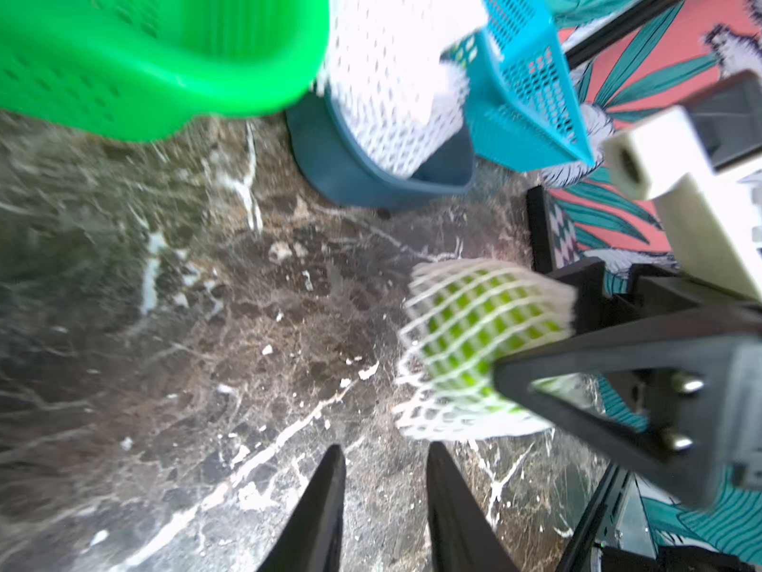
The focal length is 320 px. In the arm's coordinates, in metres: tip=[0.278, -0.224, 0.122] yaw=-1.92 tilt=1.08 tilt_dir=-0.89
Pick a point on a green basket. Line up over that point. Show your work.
Green basket: at (114, 68)
Going straight down, the gripper lands at: (242, 441)
Offset right in the image ≈ -0.084 m
Offset up in the image ≈ 0.088 m
Image right, in the arm's axes = (cos(yaw), sin(yaw)) = (cos(-1.92), sin(-1.92)) = (-0.342, -0.940)
Image up, in the arm's axes = (-sin(yaw), cos(yaw)) = (0.940, -0.342)
Move = offset right * image right + offset up * image up = -0.084 * (-0.342, -0.940) + 0.088 * (0.940, -0.342) = (0.111, 0.049) m
Goal = tip + move = (0.278, -0.224) + (0.111, 0.049) = (0.389, -0.175) m
Length of the move = sqrt(0.111^2 + 0.049^2) = 0.121 m
Lined up before moving (within 0.02 m)? 0.121 >= 0.02, so no
